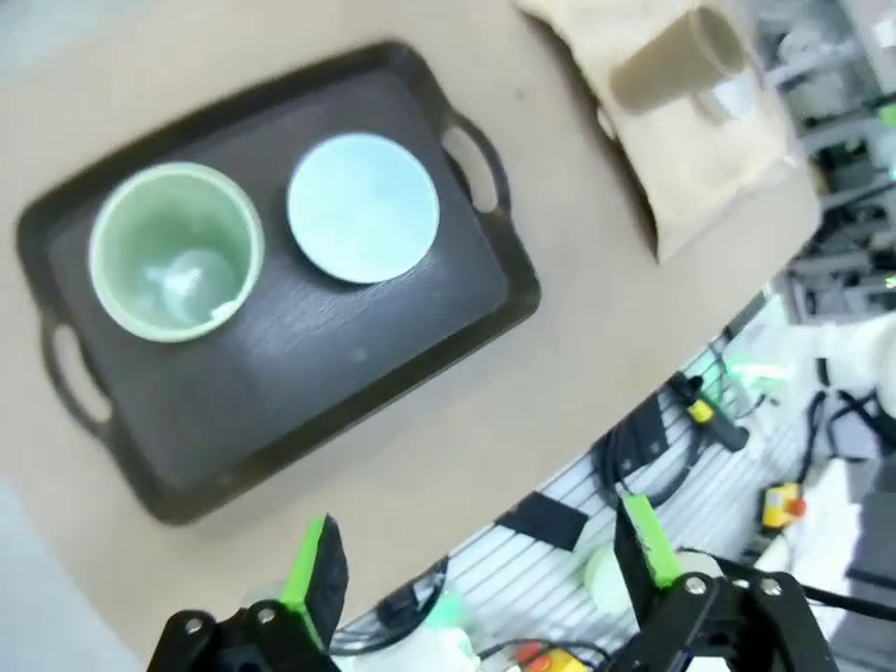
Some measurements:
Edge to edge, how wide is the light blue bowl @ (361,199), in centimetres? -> 11.6
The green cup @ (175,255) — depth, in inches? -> 13.7
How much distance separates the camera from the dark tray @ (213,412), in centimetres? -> 37.0
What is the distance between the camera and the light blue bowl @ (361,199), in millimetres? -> 366
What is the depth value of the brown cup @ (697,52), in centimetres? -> 39.0
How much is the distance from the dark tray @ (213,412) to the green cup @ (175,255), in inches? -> 4.9
